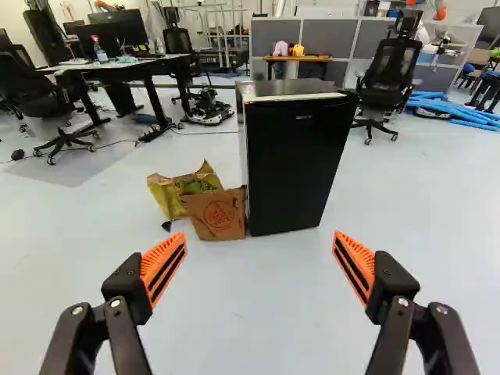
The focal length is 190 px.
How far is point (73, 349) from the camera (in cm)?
8.2
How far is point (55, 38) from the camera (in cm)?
306.2
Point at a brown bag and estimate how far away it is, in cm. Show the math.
Position in the image: (219, 215)
Endpoints: (187, 216), (244, 213)
Apparent size = sqrt((244 - 187)^2 + (216 - 213)^2) = 57 px
Actual size ≈ 32.1 cm
Distance = focal length * actual size / apparent size = 190 * 32.1 / 57 = 107.0 cm
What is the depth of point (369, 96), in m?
2.040
